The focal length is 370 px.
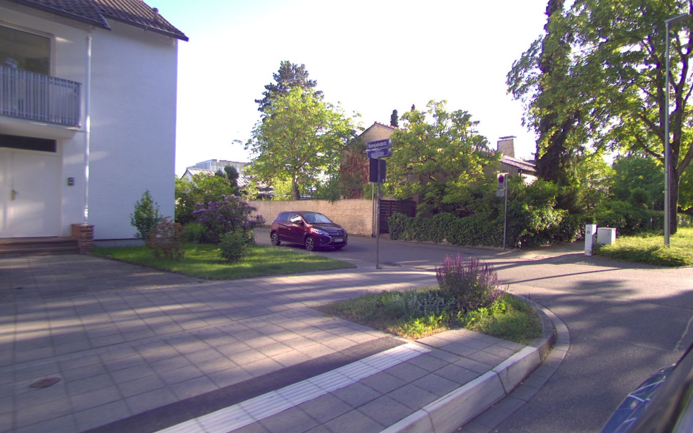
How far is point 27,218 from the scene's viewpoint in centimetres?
922

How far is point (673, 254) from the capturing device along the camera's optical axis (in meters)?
12.1

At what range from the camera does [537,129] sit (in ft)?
69.8

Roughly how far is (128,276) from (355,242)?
12163mm

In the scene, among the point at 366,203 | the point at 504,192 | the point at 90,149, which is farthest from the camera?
the point at 366,203

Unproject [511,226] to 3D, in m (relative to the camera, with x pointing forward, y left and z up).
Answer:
(15.29, -6.78, -0.42)

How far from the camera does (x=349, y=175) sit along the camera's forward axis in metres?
25.6

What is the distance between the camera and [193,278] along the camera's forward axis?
7.28 meters

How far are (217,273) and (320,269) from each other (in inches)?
93.8

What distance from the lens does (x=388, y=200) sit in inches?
852

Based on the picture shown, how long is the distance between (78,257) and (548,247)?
16505mm

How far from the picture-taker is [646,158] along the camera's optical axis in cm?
7344

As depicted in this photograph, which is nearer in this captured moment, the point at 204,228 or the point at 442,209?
the point at 204,228

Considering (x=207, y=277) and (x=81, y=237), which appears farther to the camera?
(x=81, y=237)

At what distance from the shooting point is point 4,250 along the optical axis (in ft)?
26.7

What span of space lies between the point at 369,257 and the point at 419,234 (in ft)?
21.7

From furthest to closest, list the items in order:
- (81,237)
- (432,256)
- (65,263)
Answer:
(432,256) → (81,237) → (65,263)

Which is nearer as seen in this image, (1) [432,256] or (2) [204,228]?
(2) [204,228]

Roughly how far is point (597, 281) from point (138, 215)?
1217cm

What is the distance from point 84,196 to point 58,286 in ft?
11.2

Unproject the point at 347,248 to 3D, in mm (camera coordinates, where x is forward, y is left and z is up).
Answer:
(15252, -55, -1265)

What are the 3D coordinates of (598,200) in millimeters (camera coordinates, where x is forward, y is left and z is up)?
(30138, -20377, 1251)

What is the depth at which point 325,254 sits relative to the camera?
12.9m
